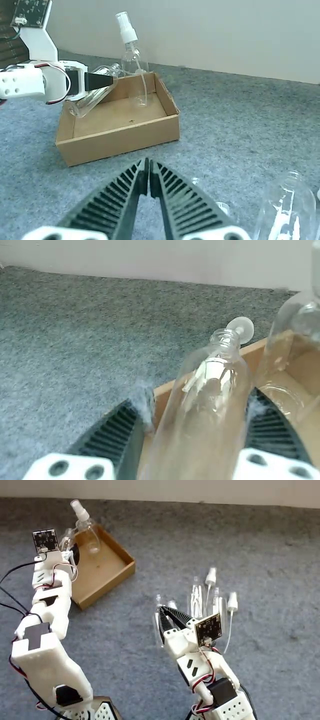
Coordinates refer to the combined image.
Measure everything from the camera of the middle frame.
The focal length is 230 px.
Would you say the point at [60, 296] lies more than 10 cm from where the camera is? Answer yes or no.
Yes.

